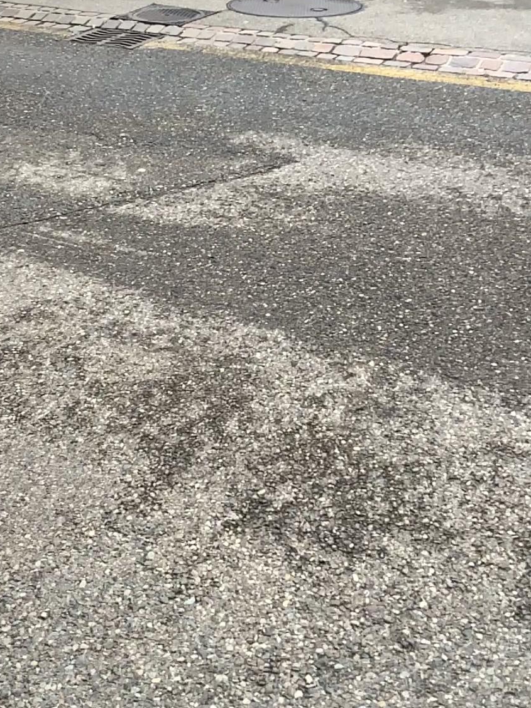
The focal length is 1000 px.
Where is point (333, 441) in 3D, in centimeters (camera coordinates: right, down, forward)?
(18, 22, 263)

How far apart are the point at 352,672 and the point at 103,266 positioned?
1890 millimetres

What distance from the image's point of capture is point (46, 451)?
2.60 metres

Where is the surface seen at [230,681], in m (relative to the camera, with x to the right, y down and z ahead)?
(-0.07, 0.63, 1.99)

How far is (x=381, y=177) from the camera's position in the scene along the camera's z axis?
4157 mm

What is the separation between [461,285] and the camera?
3.35 m

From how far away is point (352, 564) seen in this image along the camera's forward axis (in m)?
2.26

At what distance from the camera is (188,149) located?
14.7 ft

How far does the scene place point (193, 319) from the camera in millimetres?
3170

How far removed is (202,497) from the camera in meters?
2.45

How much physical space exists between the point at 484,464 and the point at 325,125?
2.56m

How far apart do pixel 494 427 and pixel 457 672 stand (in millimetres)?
826

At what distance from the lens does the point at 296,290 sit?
3332mm

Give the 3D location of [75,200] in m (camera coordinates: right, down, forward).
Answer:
(-0.77, -0.61, 3.98)

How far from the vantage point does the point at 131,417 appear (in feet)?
8.94
